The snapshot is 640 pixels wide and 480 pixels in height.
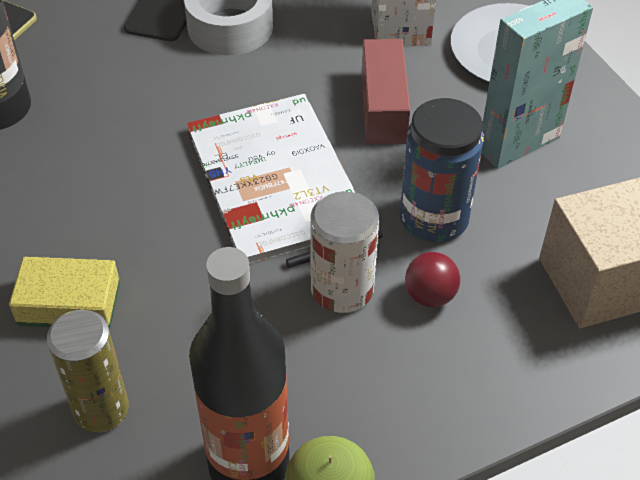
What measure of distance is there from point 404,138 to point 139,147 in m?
0.31

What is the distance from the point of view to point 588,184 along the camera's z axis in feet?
3.91

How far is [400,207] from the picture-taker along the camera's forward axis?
1147 millimetres

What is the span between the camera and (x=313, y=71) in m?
1.31

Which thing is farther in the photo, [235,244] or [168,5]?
[168,5]

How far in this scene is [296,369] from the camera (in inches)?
40.79

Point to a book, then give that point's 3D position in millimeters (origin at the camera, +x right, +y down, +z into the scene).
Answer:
(268, 173), at (-58, -75, 1183)

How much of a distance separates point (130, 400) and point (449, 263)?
343mm

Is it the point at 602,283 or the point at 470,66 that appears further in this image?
the point at 470,66

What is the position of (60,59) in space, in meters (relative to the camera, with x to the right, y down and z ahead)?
(-0.329, -0.229, 1.324)

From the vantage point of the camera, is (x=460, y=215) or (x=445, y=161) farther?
(x=460, y=215)

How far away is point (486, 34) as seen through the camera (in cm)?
135.1

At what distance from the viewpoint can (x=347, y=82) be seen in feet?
4.26

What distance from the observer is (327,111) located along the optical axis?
4.155ft

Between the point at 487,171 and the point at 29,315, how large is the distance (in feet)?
1.75

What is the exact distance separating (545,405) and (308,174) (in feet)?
1.22

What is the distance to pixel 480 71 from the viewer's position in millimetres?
1292

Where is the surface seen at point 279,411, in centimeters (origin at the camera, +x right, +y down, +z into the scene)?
(-3.3, 14.1, 86.1)

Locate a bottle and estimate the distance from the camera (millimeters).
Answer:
(240, 379), 798 millimeters
